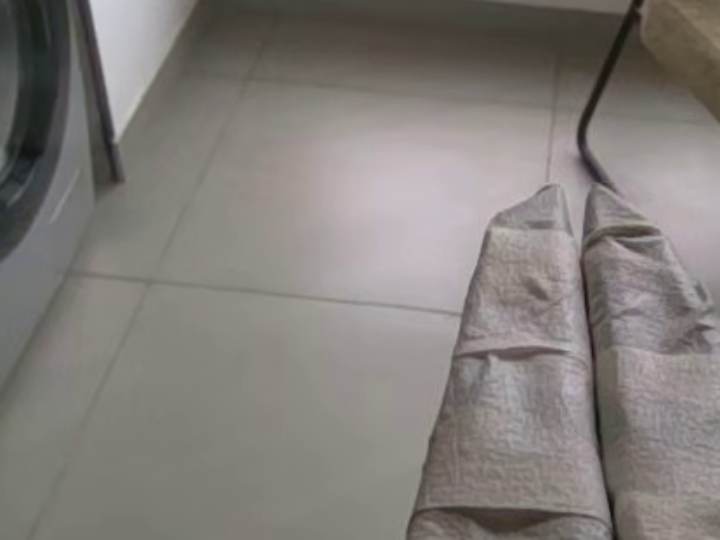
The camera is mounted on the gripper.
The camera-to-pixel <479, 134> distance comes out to 1.93 metres.
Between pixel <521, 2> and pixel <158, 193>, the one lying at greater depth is pixel <521, 2>.
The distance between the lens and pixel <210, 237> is 1.77 metres.
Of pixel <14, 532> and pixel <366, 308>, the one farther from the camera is pixel <366, 308>.
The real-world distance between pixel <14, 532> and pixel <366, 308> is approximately 0.56 metres.
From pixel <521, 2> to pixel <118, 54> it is 0.78 metres.
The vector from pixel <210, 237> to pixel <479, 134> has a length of 0.49 metres.
